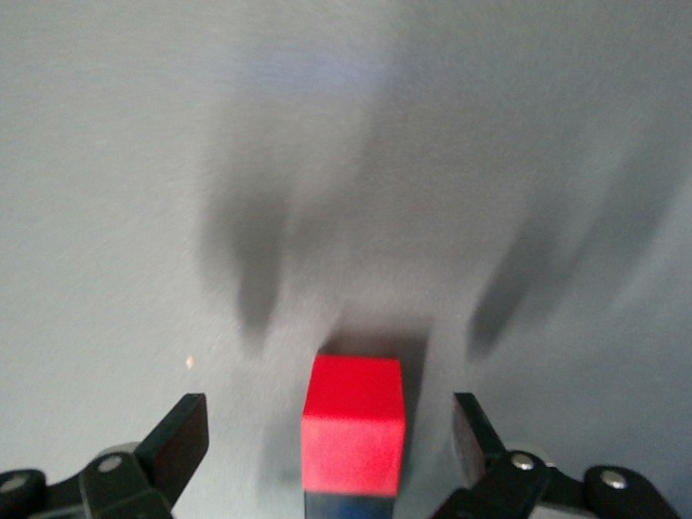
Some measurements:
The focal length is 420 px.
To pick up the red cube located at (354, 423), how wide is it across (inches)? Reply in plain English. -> The breadth of the red cube located at (354, 423) is about 1.3 in.
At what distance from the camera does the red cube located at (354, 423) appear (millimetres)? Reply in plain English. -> The estimated depth of the red cube located at (354, 423) from the camera is 136 mm.
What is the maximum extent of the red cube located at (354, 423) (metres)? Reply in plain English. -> The span of the red cube located at (354, 423) along its longest direction is 0.048 m.
